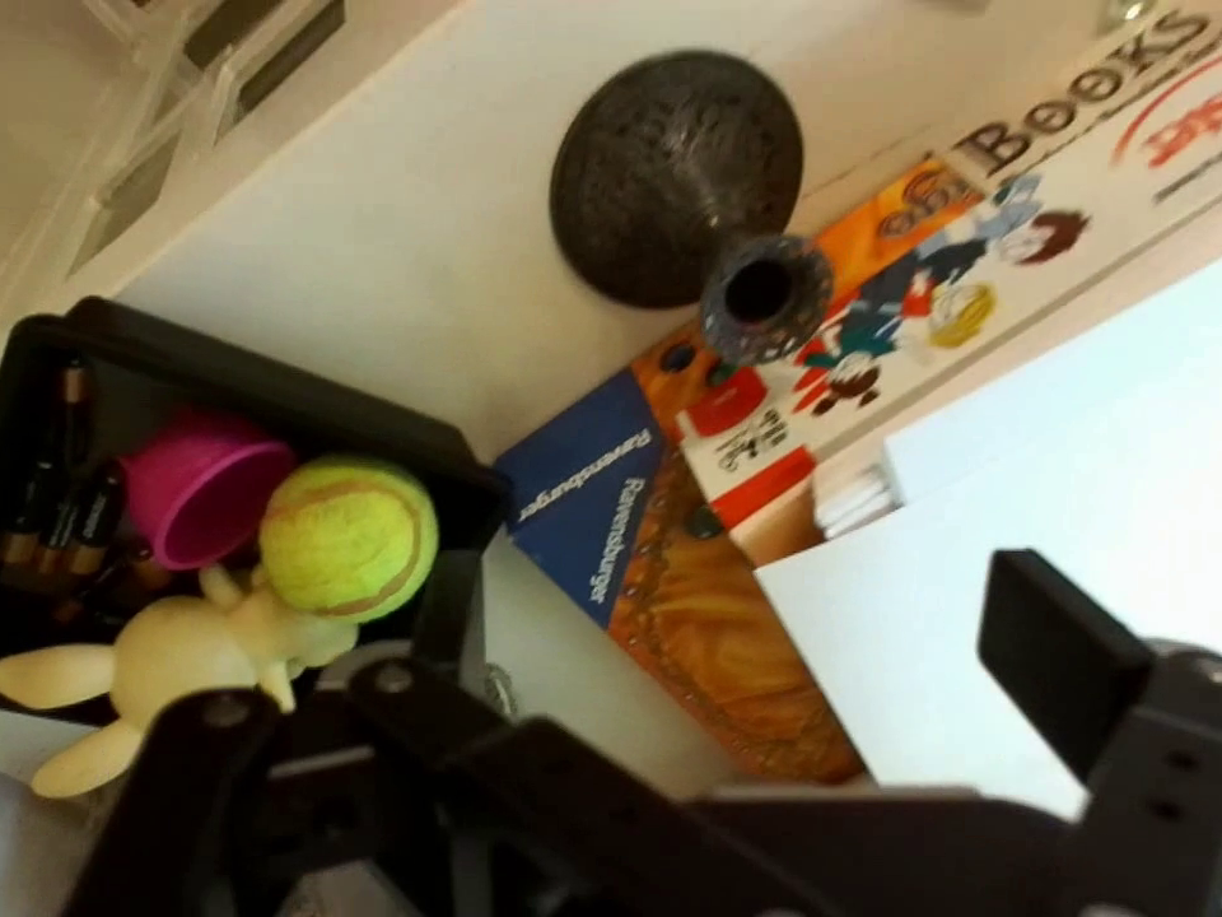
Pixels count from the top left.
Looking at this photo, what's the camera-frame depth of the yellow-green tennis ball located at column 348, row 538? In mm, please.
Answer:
Depth: 318 millimeters.
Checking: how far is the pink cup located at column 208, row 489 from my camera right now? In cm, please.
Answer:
The pink cup located at column 208, row 489 sits about 33.4 centimeters away.
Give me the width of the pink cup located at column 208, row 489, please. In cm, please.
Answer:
5.5 centimeters or so.
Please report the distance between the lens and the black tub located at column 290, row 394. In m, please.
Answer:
Maybe 0.312 meters.
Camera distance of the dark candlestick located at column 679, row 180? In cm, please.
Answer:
About 31.7 centimeters from the camera.
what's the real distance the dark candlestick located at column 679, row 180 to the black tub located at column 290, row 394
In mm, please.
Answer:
Just about 149 millimeters.
